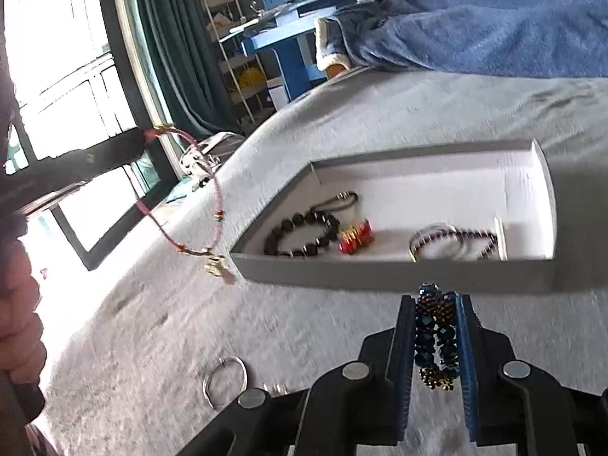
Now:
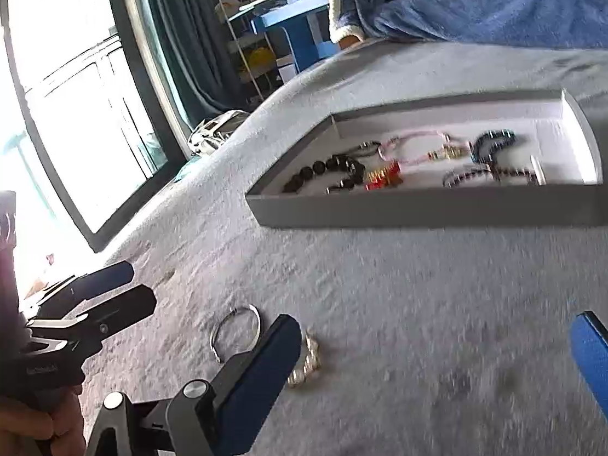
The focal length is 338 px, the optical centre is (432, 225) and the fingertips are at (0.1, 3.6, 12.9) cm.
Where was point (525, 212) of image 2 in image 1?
[482, 281]
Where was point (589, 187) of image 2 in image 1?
[540, 260]
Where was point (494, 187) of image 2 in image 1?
[454, 258]
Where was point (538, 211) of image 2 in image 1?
[494, 280]
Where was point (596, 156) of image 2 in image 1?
[554, 224]
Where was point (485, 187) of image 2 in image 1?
[446, 258]
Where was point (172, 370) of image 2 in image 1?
[171, 412]
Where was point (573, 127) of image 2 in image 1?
[540, 182]
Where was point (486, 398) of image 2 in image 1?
[433, 454]
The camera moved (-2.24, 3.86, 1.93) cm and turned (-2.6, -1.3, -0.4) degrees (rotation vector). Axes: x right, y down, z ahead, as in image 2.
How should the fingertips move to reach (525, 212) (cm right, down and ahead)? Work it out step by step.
Same point in image 1: (482, 281)
Lens distortion: small
With the camera's turn undone = (482, 281) rotated by (2.6, 1.3, 0.4) degrees = (489, 266)
Parallax in y = 266 − 212 = 54 px
Pixels from centre = 266 − 225 = 41 px
Depth = (focal length × move down − pixels from centre × move ahead) / parallax = (338 × 3.86 − 41 × 1.93) / 54 = (1304.68 − 79.13) / 54 = 1225.55 / 54 = 22.7 cm
Right of the camera ≈ 6.4 cm
Down from the camera ≈ -0.9 cm
Offset = (right, down, depth) − fingertips = (6.4, -0.9, 22.7) − (0.1, 3.6, 12.9) = (6.3, -4.5, 9.8) cm
Between the fingers? no
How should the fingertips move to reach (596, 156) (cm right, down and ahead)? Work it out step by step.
Same point in image 1: (554, 224)
Lens distortion: too large to triangulate
Depth by eye ≈ 21.8 cm
Right of the camera ≈ 11.8 cm
Down from the camera ≈ -5.0 cm
Offset = (right, down, depth) − fingertips = (11.8, -5.0, 21.8) − (0.1, 3.6, 12.9) = (11.7, -8.6, 8.9) cm
Between the fingers? no
